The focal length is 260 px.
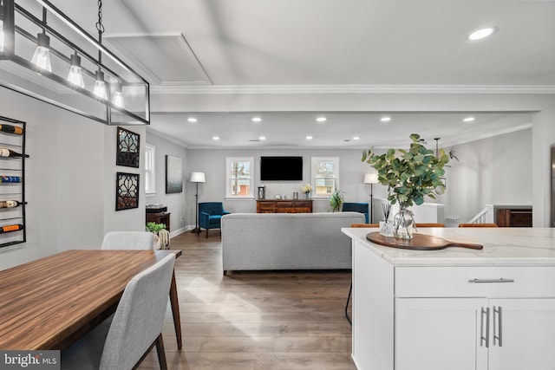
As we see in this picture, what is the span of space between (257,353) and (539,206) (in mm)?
3722

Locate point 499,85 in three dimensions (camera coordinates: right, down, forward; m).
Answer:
(2.70, -1.21, 3.20)

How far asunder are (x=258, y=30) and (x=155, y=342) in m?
2.31

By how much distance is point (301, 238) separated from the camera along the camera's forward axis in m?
3.69

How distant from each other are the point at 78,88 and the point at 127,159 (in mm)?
2539

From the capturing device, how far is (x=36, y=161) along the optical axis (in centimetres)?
291

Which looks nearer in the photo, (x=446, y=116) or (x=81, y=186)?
(x=81, y=186)

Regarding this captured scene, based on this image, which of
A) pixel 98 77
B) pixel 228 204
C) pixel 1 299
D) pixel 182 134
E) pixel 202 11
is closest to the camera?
pixel 1 299

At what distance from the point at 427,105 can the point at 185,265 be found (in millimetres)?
4094

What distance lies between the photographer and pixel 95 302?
1177mm

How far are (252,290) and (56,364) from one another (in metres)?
2.29

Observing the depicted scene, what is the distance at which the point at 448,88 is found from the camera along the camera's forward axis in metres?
3.23

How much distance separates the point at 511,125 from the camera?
5.02m

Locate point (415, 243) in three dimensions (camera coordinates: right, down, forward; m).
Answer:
(0.76, 0.32, 1.44)

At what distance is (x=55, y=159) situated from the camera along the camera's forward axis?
3.11 m

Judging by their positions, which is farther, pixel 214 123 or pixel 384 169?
pixel 214 123

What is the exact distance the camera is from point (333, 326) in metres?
2.35

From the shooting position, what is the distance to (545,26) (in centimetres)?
204

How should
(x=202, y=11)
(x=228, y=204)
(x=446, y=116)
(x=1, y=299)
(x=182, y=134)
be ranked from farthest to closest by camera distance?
(x=228, y=204) > (x=182, y=134) > (x=446, y=116) > (x=202, y=11) > (x=1, y=299)

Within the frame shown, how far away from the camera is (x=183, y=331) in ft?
7.50

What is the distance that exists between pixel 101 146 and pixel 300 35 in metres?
2.68

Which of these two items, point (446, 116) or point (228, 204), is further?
point (228, 204)

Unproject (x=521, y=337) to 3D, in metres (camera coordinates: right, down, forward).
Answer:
(1.17, 0.73, 1.26)
